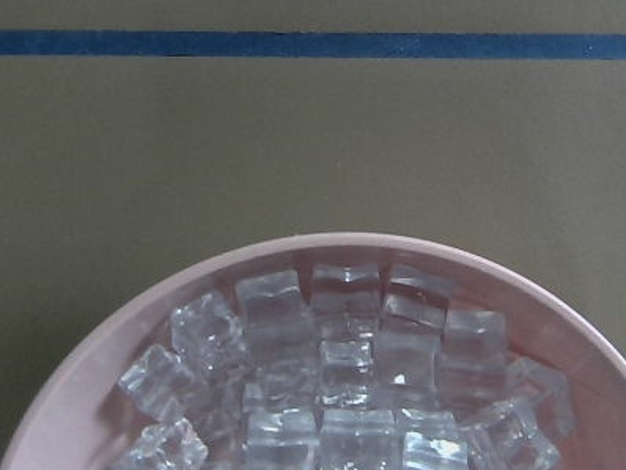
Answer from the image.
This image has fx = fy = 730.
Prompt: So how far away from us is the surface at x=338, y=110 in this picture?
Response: About 290 millimeters

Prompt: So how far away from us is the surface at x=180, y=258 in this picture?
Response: About 301 millimeters

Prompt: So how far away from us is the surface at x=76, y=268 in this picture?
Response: About 304 millimeters

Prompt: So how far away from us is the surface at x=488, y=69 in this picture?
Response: About 284 millimeters

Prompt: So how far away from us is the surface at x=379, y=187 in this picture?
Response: About 293 millimeters

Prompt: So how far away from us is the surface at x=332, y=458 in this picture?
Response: About 247 millimeters

